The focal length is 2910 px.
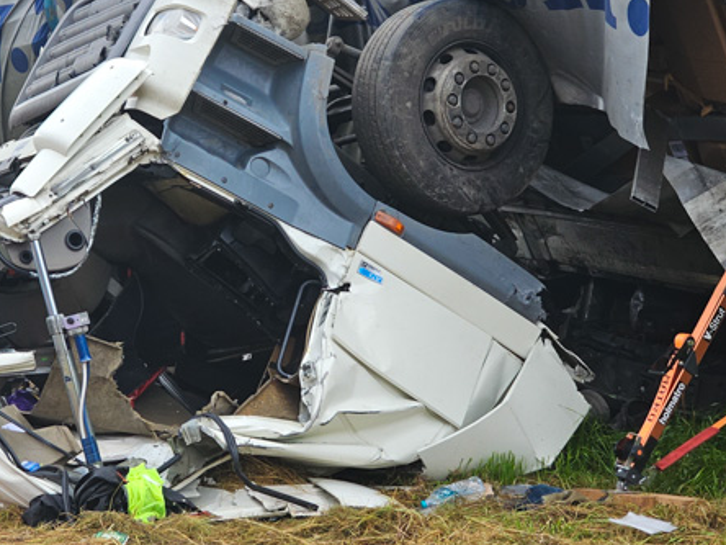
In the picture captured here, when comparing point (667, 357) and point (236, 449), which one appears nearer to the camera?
point (236, 449)

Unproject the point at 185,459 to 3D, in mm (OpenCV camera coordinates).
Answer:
(-612, 643, 10027)

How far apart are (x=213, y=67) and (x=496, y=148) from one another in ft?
3.80

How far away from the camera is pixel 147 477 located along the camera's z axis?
31.4ft

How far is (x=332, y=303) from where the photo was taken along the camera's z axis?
10.2 m

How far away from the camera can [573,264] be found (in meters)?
12.4

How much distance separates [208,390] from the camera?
11720 mm

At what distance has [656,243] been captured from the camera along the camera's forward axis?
11.6 metres

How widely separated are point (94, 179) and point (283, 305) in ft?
4.58

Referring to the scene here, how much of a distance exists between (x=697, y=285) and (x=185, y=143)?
2558mm

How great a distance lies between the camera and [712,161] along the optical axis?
1067 cm

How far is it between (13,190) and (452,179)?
1.81 m

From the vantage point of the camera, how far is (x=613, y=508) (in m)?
9.59

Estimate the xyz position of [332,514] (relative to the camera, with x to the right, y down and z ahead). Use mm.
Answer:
(-100, 799, 9627)

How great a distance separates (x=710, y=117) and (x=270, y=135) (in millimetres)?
1575

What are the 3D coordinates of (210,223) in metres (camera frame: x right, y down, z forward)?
(-0.57, -0.18, 10.77)

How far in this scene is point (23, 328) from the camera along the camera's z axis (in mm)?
10792

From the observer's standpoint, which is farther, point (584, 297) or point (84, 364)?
point (584, 297)

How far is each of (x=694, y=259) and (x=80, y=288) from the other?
2434mm

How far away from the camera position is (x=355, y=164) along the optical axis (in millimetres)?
10999
